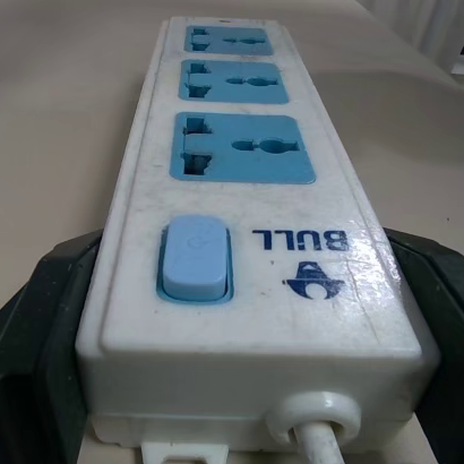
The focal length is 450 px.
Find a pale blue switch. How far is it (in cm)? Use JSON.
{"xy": [196, 259], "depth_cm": 7.6}
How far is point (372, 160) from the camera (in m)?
0.184
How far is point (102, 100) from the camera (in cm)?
20.3
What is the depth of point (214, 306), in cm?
7.2
